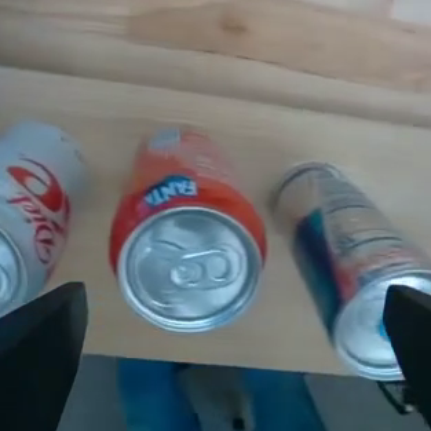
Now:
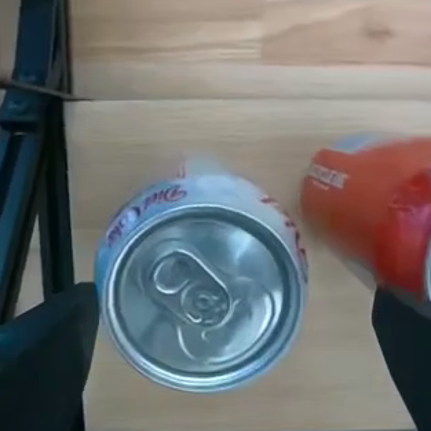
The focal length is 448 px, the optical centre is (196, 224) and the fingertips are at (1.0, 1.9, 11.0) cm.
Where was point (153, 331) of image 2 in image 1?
out of view
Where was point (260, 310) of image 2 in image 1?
out of view
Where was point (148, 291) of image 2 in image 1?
out of view
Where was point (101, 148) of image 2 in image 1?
out of view
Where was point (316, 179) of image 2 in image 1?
[133, 163]
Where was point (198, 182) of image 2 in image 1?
out of view
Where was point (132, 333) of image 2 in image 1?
out of view
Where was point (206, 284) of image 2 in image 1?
out of view
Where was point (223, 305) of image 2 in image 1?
out of view
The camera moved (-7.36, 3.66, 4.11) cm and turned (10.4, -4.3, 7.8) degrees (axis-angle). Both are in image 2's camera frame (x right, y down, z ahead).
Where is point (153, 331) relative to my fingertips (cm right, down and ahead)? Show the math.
Match in image 1: out of view, so can't triangulate
Depth by eye ~ 12.3 cm
Right of the camera = (x - centre x) * depth / focal length = (153 - 196) * 12.3 / 448 = -1.2 cm
Down from the camera = (y - centre y) * depth / focal length = (331 - 224) * 12.3 / 448 = 2.9 cm
Offset = (right, down, depth) - fingertips = (-1.2, 2.9, 12.3) - (1.0, 1.9, 11.0) = (-2.2, 1.0, 1.3) cm
Between the fingers? maybe
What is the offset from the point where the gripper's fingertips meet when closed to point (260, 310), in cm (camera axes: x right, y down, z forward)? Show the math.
Match in image 1: out of view, so can't triangulate
Depth by eye ~ 12.2 cm
Right of the camera = (x - centre x) * depth / focal length = (260 - 196) * 12.2 / 448 = 1.7 cm
Down from the camera = (y - centre y) * depth / focal length = (310 - 224) * 12.2 / 448 = 2.3 cm
Offset = (right, down, depth) - fingertips = (1.7, 2.3, 12.2) - (1.0, 1.9, 11.0) = (0.7, 0.4, 1.2) cm
Between the fingers? maybe
